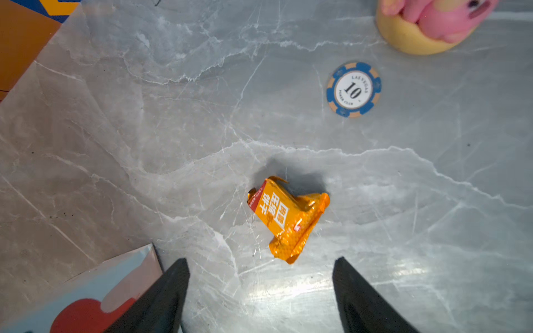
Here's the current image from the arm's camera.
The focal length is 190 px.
From the camera's view, which side of the pink toy, left or right, is nearer to the gripper? -> left
Pulling the pink toy to centre it in the picture: is the leading edge its left or right side? -> left
If this photo were flipped upside down, would the blue poker chip near 354,86 appear above the pink toy? -> yes
If objects were handed over in order from the top of the image to the bottom, which of the blue poker chip near 354,86 or the pink toy would be handed over first? -> the pink toy
